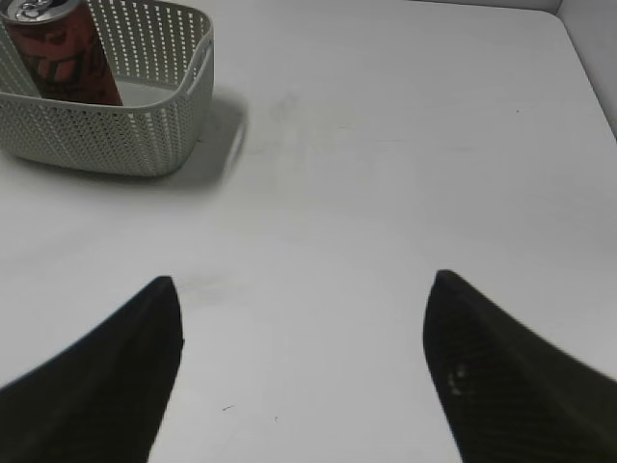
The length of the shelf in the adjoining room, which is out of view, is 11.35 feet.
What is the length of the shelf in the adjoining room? The shelf in the adjoining room is 11.35 feet long.
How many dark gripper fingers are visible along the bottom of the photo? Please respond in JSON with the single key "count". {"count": 2}
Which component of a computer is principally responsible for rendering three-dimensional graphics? The graphics processing unit
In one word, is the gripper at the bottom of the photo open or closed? Open
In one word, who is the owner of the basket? Unknown
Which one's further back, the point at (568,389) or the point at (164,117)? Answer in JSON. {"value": "point at (164,117)"}
